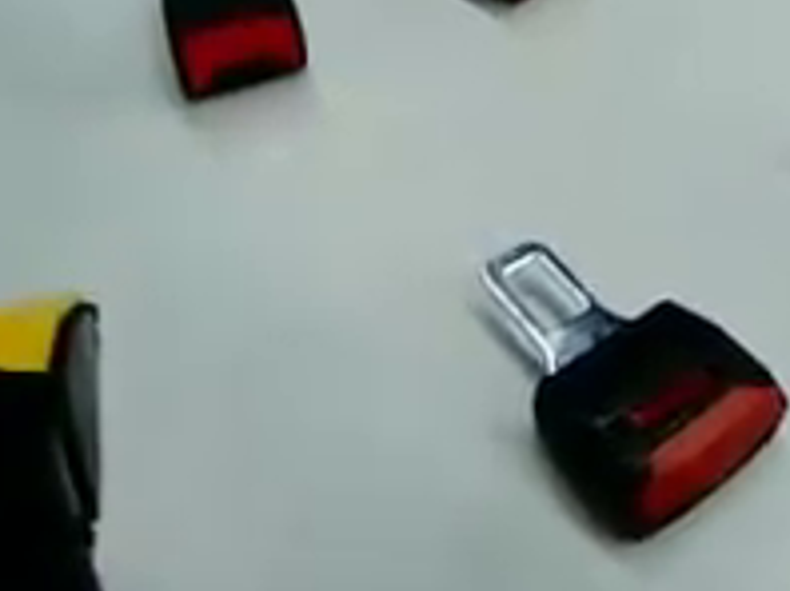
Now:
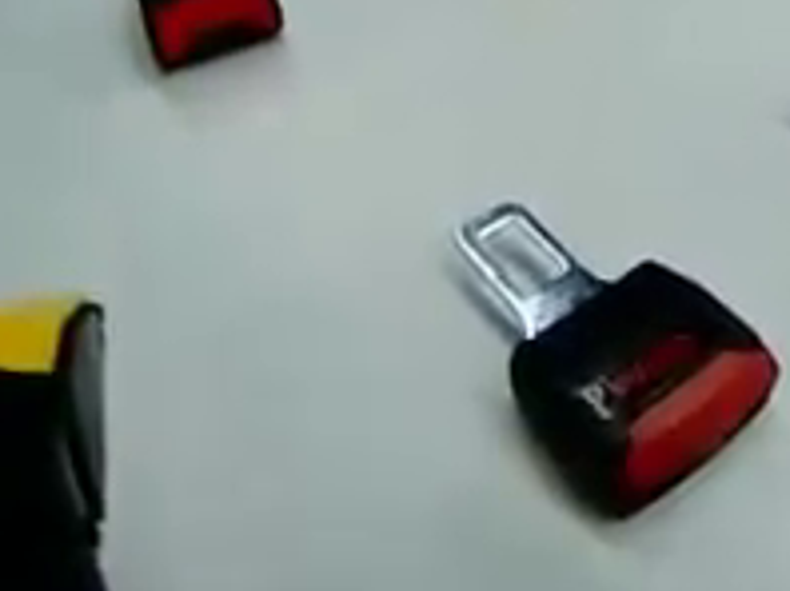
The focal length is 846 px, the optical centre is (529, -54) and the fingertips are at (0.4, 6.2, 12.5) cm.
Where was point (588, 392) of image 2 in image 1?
[607, 423]
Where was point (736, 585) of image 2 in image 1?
out of view
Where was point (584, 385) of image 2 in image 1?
[604, 416]
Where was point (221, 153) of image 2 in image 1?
[244, 184]
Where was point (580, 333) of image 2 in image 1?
[600, 368]
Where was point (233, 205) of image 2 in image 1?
[257, 236]
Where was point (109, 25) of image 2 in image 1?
[133, 54]
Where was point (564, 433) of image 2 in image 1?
[584, 461]
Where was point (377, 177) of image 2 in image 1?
[400, 213]
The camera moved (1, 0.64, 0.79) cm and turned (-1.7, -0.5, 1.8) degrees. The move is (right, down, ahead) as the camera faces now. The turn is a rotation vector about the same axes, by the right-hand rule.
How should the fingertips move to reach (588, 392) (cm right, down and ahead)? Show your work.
Match in image 1: (607, 423)
Lens distortion: too large to triangulate
Estimated depth ≈ 16.1 cm
Right of the camera ≈ 1.2 cm
Down from the camera ≈ 9.4 cm
From the fingertips = (right, down, depth) − fingertips = (1.2, 9.4, 16.1) − (0.4, 6.2, 12.5) = (0.8, 3.2, 3.6) cm
Is that point where the fingertips would close? no
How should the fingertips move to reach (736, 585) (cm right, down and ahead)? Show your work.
Match in image 1: out of view, so can't triangulate
Estimated depth ≈ 14.1 cm
Right of the camera ≈ 4.5 cm
Down from the camera ≈ 13.9 cm
From the fingertips = (right, down, depth) − fingertips = (4.5, 13.9, 14.1) − (0.4, 6.2, 12.5) = (4.1, 7.7, 1.6) cm
Is that point where the fingertips would close? no
